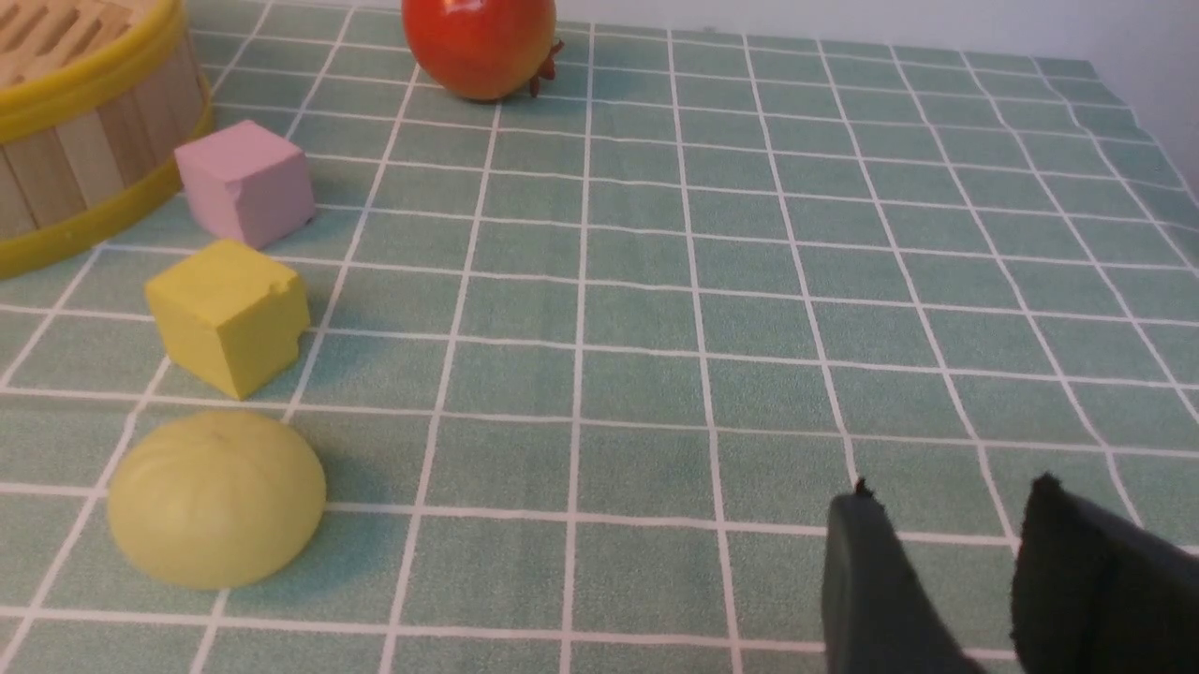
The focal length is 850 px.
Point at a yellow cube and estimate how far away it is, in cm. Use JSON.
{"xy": [227, 300], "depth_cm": 27.9}
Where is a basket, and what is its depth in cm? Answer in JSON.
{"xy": [106, 96], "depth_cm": 32.4}
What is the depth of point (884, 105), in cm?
50.0
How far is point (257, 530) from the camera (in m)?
0.225
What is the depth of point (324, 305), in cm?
33.1
